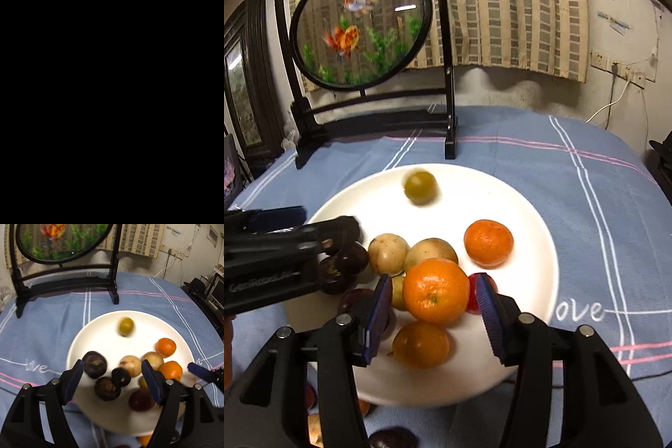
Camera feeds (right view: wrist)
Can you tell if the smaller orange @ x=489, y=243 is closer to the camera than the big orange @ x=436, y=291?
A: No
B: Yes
A
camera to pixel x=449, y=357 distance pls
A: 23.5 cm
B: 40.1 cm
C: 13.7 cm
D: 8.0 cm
C
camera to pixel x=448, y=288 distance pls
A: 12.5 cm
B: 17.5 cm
A
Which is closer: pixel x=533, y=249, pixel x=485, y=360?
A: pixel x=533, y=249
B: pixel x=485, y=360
B
